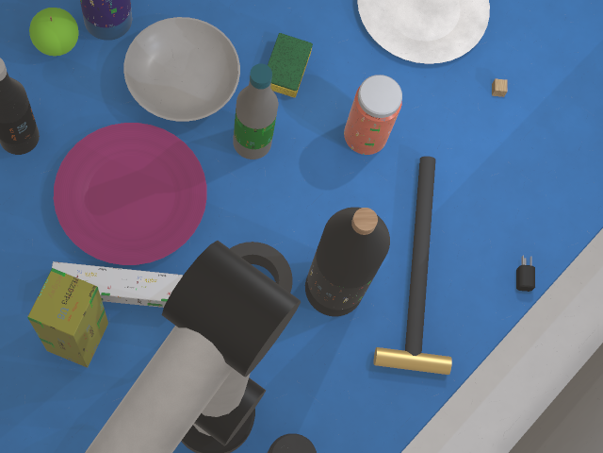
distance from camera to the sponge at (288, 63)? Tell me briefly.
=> The camera is 1.70 m from the sponge at (288, 63).
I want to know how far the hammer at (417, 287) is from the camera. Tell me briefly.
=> Close to 1.61 m.
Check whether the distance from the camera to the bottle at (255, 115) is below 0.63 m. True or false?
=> false
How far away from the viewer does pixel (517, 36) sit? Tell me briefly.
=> Estimated at 1.79 m.
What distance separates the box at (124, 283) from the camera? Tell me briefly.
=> 1.56 m, roughly.
